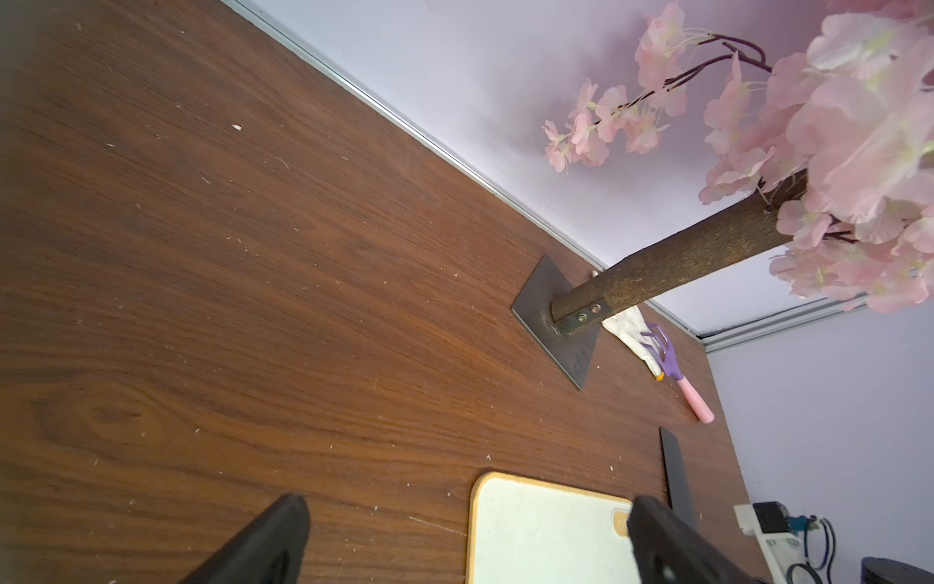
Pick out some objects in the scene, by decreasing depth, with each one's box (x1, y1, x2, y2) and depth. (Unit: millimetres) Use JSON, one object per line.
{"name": "white glove", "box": [602, 306, 664, 380], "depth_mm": 559}
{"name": "white cutting board", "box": [466, 472, 640, 584], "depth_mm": 300}

